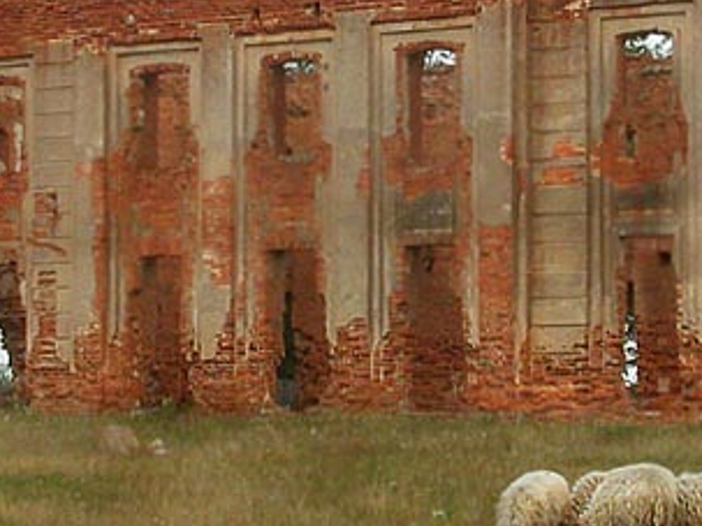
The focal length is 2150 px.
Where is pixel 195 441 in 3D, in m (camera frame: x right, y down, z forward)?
(-1.96, 2.25, 27.24)

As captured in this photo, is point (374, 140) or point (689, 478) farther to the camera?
point (374, 140)

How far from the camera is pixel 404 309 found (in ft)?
96.0

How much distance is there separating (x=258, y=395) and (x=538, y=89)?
5803mm

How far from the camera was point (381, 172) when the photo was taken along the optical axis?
29506 millimetres

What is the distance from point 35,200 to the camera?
31.7 meters

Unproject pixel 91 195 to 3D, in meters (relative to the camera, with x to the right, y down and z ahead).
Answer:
(-3.77, -0.98, 31.33)

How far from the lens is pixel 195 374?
30.4m

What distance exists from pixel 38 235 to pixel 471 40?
23.7 feet

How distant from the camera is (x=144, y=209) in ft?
102

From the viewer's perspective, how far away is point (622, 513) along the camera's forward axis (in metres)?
17.4

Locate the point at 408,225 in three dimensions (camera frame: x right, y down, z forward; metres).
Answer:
(0.79, -0.50, 29.22)

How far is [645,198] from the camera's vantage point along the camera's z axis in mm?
27913

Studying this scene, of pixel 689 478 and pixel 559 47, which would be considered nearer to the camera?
pixel 689 478

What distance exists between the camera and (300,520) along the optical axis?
20.3m

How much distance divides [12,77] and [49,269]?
3.06 metres

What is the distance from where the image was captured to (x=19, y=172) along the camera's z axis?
1269 inches

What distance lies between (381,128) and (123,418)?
536 centimetres

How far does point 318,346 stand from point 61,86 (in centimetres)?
542

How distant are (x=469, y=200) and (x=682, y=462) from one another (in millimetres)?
6879
